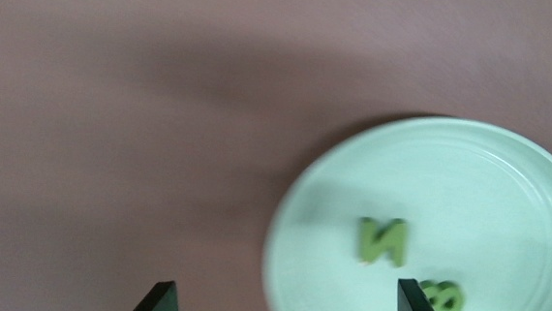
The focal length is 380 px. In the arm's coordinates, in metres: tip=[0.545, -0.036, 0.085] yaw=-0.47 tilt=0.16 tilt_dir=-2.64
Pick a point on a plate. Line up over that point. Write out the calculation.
Plate: pixel (503, 205)
Going straight down, the gripper lands at: (304, 217)
Offset right in the image: about 0.124 m
Offset up in the image: about 0.006 m
Image right, in the arm's axes = (cos(yaw), sin(yaw)) = (cos(-0.47), sin(-0.47)) = (0.892, -0.453)
Image up, in the arm's axes = (-sin(yaw), cos(yaw)) = (0.453, 0.892)
Move = offset right * image right + offset up * image up = 0.124 * (0.892, -0.453) + 0.006 * (0.453, 0.892) = (0.113, -0.051) m
New position = tip + move = (0.545, -0.036) + (0.113, -0.051) = (0.658, -0.087) m
Length of the move = sqrt(0.113^2 + (-0.051)^2) = 0.124 m
Lined up before the move (within 0.02 m)? 0.124 >= 0.02, so no
